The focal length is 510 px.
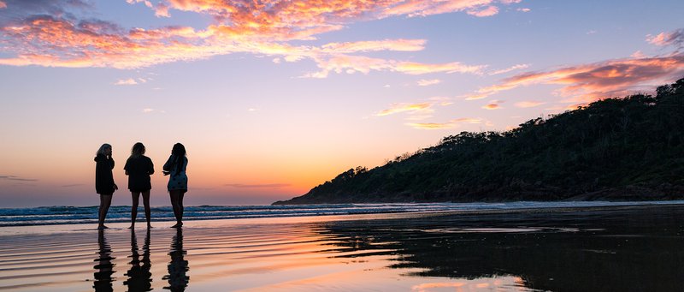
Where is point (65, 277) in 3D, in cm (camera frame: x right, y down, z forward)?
(-219, 104, 407)

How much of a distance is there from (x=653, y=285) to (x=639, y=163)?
8251cm

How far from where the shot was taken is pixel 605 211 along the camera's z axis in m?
18.8

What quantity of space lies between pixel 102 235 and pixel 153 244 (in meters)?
3.01

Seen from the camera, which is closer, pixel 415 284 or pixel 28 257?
pixel 415 284

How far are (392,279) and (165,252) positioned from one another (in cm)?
325

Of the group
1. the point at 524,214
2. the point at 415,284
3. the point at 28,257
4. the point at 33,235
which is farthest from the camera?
the point at 524,214

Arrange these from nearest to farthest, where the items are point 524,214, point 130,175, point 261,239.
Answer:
1. point 261,239
2. point 130,175
3. point 524,214

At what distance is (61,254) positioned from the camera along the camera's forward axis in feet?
19.4

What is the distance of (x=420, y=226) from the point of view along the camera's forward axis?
1066 centimetres

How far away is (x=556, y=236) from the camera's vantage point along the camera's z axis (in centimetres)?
708

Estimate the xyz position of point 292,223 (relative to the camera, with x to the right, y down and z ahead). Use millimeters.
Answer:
(-1337, 2093, 13953)

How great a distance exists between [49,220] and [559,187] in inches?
2772

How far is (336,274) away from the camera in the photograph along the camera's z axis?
3969mm

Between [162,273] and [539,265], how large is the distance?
10.00 ft

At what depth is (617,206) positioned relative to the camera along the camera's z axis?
85.5 feet

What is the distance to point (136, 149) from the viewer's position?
12258mm

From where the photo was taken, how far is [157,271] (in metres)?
4.21

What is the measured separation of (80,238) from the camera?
873cm

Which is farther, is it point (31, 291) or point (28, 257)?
point (28, 257)

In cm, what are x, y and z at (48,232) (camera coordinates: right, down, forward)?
(-627, 184, 1095)

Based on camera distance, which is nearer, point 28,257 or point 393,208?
point 28,257

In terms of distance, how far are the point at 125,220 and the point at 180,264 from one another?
12357 millimetres
